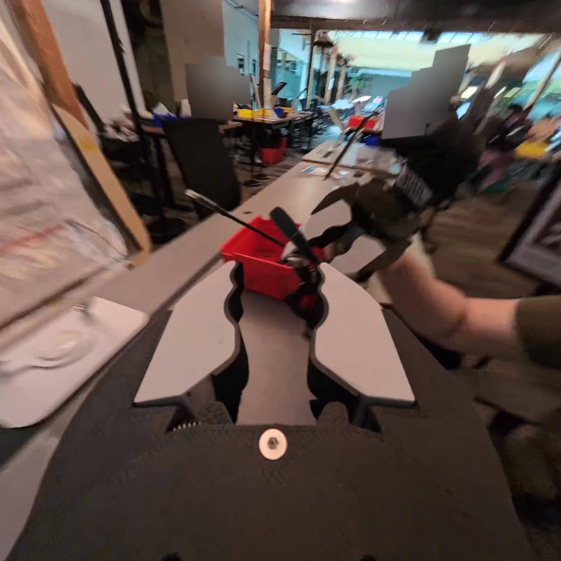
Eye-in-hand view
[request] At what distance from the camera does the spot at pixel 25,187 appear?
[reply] 281 mm
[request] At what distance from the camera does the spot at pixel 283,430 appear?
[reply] 52 mm
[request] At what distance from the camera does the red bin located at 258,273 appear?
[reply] 509 mm
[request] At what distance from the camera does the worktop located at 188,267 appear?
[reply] 618 mm
